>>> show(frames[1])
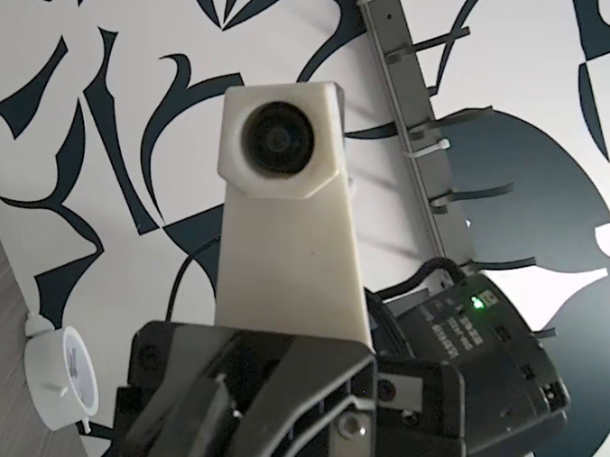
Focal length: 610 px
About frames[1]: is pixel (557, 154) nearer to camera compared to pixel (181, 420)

No

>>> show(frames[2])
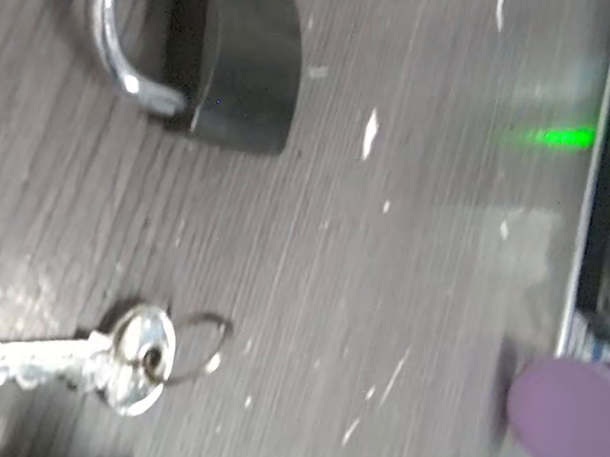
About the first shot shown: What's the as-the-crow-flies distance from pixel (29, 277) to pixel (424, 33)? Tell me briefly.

Straight line: 49.3 cm.

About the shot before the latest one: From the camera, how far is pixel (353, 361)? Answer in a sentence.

Pixel (353, 361) sits about 16.9 cm away.

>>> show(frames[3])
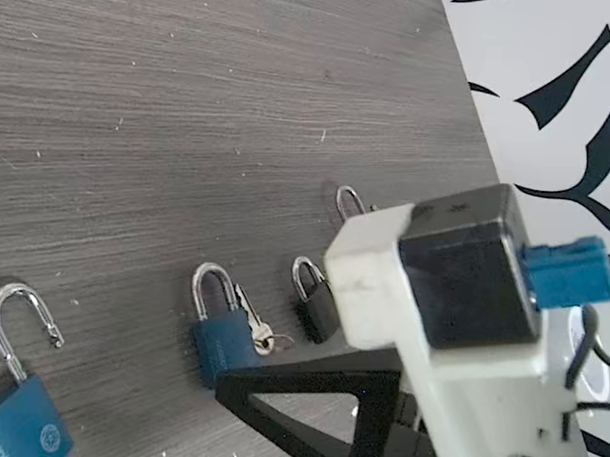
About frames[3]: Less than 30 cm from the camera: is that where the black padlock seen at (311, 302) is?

No

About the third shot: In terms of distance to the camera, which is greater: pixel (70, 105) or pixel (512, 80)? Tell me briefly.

Pixel (512, 80), by depth.

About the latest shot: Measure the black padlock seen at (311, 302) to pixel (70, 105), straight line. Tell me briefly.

19.3 cm or so.

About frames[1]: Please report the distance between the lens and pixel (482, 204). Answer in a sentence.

It's about 73.1 cm away.

